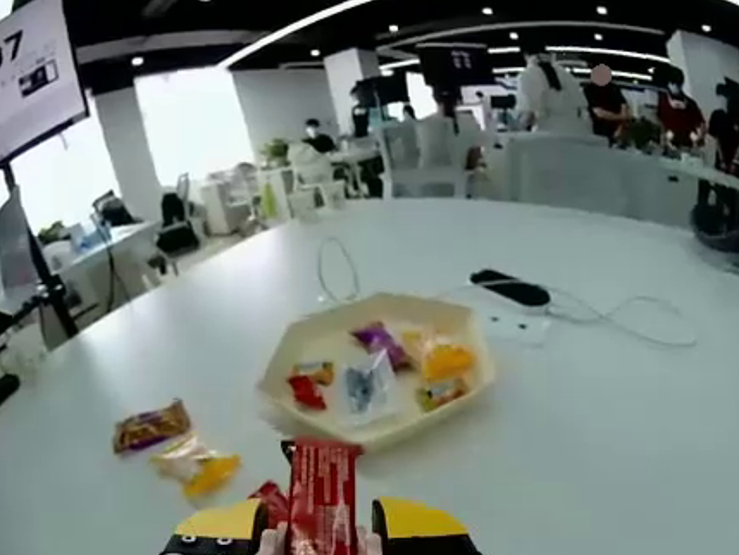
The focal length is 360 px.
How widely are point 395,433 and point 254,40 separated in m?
5.854

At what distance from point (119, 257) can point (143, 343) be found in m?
1.996

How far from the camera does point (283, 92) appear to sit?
5.800 m

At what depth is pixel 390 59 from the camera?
20.600ft

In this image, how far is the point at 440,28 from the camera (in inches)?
190.18

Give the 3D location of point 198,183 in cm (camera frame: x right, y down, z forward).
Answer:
(-232.5, -138.9, 460.6)

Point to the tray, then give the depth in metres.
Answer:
(281, 390), 0.308 metres

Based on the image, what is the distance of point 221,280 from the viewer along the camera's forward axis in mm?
668

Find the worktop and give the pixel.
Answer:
(660, 455)

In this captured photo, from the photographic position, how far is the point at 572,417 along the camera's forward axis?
248mm

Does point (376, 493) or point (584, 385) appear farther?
point (584, 385)

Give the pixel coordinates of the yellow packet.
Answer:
(195,464)

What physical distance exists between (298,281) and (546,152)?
74.9 cm

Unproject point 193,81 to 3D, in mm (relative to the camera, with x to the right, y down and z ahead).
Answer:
(-2532, -3136, 4570)

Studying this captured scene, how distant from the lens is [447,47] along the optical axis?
2.382 m

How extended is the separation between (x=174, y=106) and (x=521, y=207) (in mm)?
5319

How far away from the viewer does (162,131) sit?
4.323m

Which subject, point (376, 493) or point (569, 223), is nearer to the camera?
point (376, 493)

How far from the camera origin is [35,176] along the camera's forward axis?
2.905m

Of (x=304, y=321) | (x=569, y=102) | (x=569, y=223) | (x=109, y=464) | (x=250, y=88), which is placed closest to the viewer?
(x=109, y=464)

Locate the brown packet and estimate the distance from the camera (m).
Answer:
[152,426], 0.275 m
